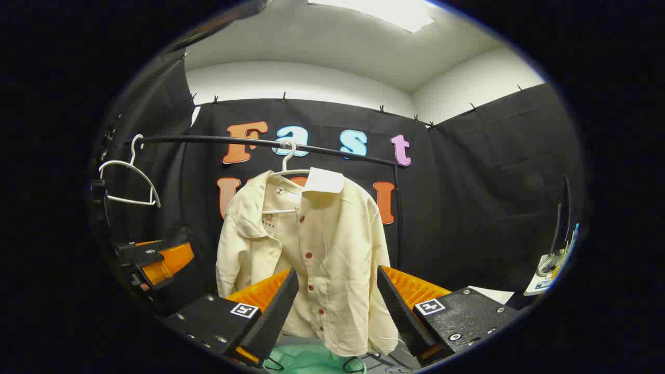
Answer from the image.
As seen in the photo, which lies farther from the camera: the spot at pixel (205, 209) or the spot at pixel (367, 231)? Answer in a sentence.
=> The spot at pixel (205, 209) is further away.
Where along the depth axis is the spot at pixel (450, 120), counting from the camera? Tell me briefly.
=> Close to 119.4 centimetres.
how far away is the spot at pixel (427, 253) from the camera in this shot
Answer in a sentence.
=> I'd estimate 115.3 centimetres.
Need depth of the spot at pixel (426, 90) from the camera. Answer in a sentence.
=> The camera is 188.3 centimetres from the spot at pixel (426, 90).
